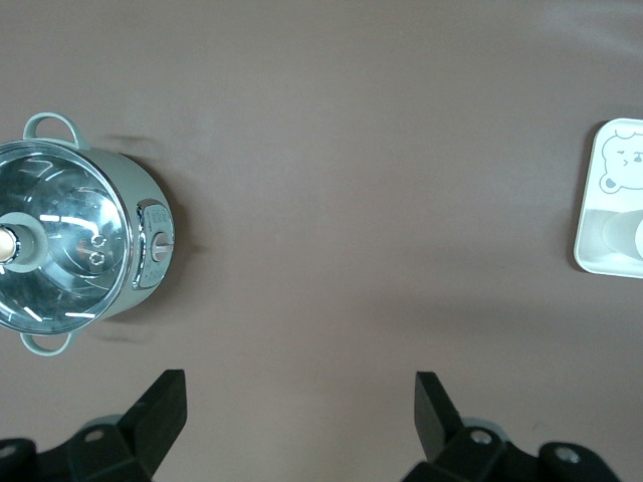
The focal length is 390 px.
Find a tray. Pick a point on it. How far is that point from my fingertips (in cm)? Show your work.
Where the fingertips would meet: pixel (300, 392), depth ≈ 16.4 cm
Tray: pixel (608, 215), depth ≈ 56.0 cm
Forward = object depth − fingertip depth = 56.0 − 16.4 = 39.6 cm
Right of the fingertips ≈ 42.2 cm
Down from the fingertips ≈ -10.6 cm
Distance = √(forward² + right² + down²) = √(39.6² + 42.2² + (-10.6)²) = 58.8 cm
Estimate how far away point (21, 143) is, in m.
0.45
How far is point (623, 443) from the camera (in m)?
0.60
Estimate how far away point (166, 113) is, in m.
0.58
